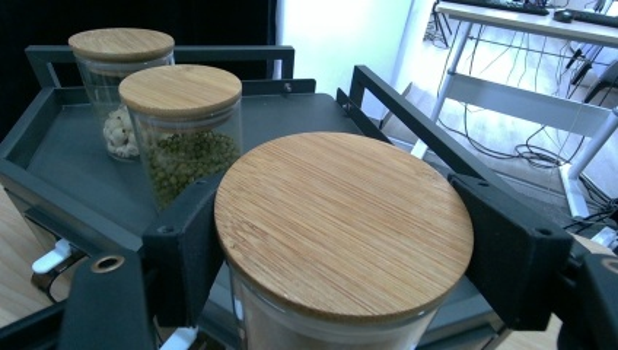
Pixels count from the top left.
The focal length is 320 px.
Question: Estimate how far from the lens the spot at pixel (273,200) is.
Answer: 8.0 centimeters

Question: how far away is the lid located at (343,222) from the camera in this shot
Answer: 7.5 centimeters

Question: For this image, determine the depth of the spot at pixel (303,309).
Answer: 6.0 centimeters

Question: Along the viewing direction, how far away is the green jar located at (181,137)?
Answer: 16.8 centimeters

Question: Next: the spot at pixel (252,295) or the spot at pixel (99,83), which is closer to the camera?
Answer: the spot at pixel (252,295)

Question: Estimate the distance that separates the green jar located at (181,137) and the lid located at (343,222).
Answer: 12.3 centimeters

